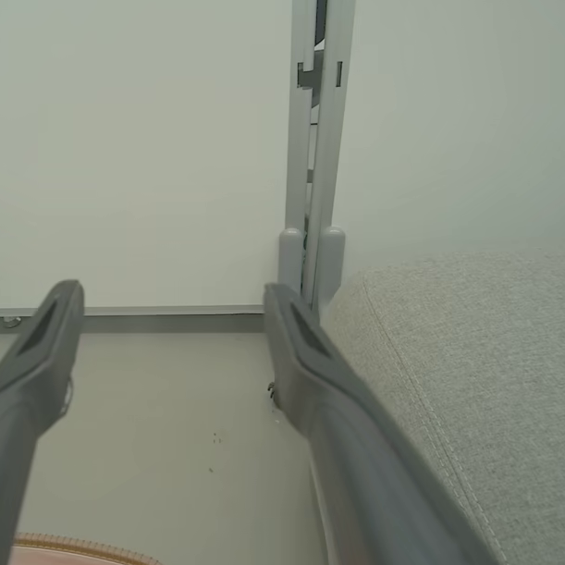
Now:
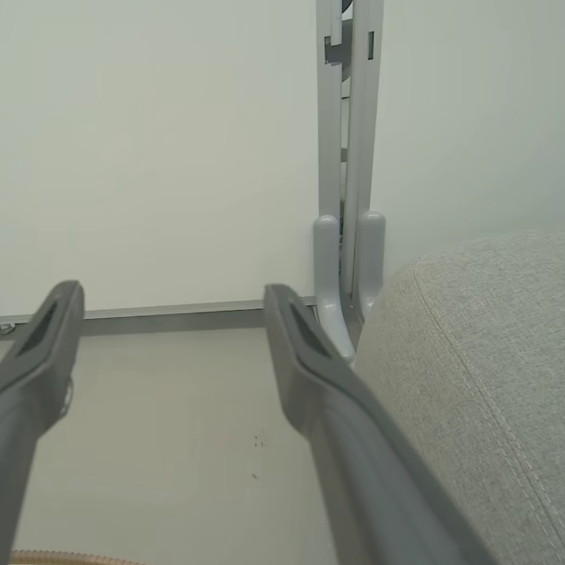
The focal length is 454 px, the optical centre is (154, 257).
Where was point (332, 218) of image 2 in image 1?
[297, 231]
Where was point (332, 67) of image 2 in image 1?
[303, 91]
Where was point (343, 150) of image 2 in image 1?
[309, 171]
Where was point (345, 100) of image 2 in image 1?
[313, 125]
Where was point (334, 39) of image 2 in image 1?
[306, 65]
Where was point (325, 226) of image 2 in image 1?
[290, 237]
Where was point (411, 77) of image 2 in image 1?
[374, 106]
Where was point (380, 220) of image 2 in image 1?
[340, 236]
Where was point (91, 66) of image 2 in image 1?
[79, 71]
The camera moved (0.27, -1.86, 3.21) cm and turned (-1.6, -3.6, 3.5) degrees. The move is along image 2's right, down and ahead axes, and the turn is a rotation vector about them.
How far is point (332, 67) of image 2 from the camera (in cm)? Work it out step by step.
Match in image 1: (303, 91)
Lens distortion: small
Without the rotation = (303, 91) rotated by (1.6, 3.6, -3.5) degrees = (326, 63)
Disparity in x = 326 - 332 = -6 px, too small to triangulate
Depth ≈ 62.3 cm
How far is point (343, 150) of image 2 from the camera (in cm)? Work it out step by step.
Match in image 1: (309, 171)
Lens distortion: small
Without the rotation = (309, 171) rotated by (1.6, 3.6, -3.5) degrees = (336, 145)
Disparity in x = 336 - 343 = -7 px, too small to triangulate
Depth ≈ 68.2 cm
